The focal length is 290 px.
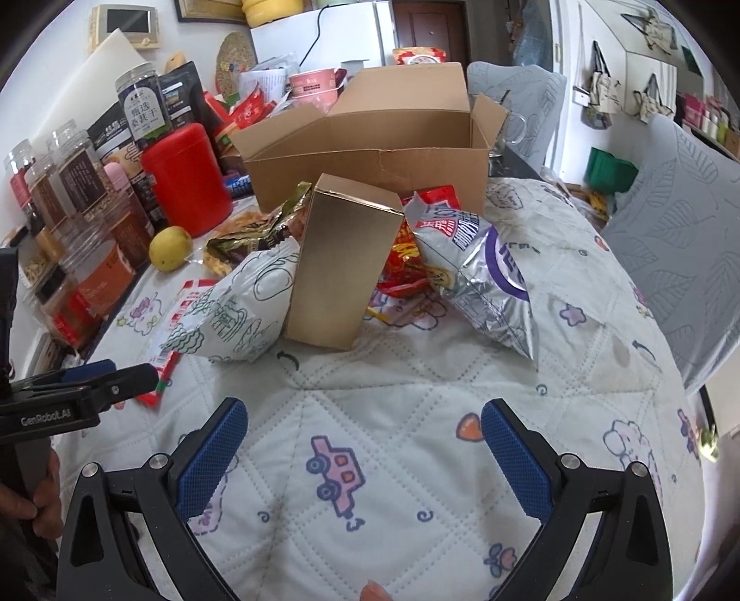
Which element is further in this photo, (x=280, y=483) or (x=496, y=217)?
(x=496, y=217)

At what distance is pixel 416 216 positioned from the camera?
14.1cm

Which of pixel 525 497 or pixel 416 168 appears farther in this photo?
pixel 416 168

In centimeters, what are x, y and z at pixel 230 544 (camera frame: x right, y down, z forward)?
(-7.6, 12.9, 10.9)

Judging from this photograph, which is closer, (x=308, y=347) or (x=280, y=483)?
(x=280, y=483)

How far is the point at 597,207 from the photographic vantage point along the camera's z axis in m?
1.38

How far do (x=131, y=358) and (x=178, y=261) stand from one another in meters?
0.13

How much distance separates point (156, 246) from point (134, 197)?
0.542 feet

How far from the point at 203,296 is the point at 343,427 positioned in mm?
106

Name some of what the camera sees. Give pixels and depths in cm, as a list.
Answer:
- silver crisp bag (481,278): 14.6 cm
- open cardboard box (370,153): 20.2 cm
- upright gold carton (345,261): 14.2 cm

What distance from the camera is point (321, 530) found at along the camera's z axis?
11.5 centimetres

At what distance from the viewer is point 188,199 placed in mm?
299

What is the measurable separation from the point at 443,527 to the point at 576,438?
0.290ft

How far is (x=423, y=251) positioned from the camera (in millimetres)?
139

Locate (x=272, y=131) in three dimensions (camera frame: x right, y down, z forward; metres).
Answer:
(-0.112, -0.224, 0.281)

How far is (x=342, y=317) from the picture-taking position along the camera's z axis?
0.17 metres

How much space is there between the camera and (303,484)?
0.437 ft

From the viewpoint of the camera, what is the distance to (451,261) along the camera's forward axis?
0.467 feet
